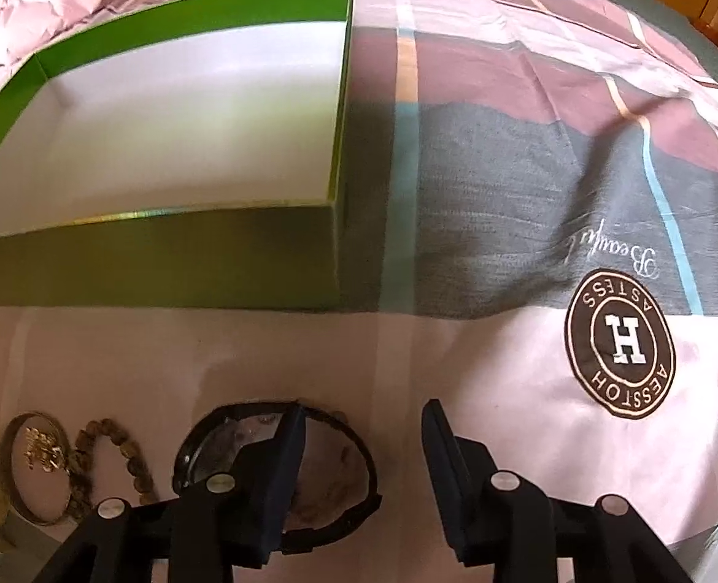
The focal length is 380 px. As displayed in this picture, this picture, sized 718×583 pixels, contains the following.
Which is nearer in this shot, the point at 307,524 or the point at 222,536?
the point at 222,536

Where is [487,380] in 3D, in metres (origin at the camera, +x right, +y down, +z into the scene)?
(0.054, 0.037, 0.148)

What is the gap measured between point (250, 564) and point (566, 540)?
0.067m

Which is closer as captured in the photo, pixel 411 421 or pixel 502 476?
pixel 502 476

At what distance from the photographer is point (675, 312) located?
168 mm

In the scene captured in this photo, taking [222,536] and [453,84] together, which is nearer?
[222,536]

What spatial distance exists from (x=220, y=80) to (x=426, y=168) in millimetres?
174

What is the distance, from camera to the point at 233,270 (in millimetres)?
130

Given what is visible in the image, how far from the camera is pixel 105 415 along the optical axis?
138 mm

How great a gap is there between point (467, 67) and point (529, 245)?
0.562 feet

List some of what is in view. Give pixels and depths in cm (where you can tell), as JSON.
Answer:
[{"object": "brown bead bracelet", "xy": [115, 461]}, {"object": "patchwork bedspread", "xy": [492, 192], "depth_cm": 19.5}, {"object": "gold charm", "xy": [38, 457]}, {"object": "green box", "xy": [154, 259], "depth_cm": 12.2}, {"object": "black watch", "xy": [351, 450], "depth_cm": 13.7}]

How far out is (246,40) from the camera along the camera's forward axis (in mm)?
222

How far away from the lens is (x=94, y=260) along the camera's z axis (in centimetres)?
11.8

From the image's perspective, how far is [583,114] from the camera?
237mm

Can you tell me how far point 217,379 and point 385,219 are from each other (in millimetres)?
108

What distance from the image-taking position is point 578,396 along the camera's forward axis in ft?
0.484

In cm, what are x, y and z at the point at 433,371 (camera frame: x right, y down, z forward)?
(3.1, 3.3, 15.2)

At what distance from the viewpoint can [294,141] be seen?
208 mm
